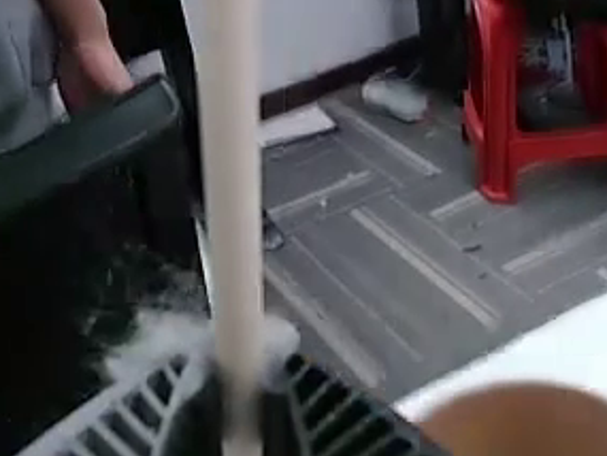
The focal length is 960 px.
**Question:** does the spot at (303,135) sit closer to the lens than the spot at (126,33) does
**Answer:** Nope

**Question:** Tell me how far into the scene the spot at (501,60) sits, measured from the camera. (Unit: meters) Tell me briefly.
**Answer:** 1.89m or so.

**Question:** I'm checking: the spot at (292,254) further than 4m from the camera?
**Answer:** Nope

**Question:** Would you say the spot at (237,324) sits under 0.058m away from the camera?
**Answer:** Nope

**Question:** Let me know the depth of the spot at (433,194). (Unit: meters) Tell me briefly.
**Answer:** 2.03m from the camera.

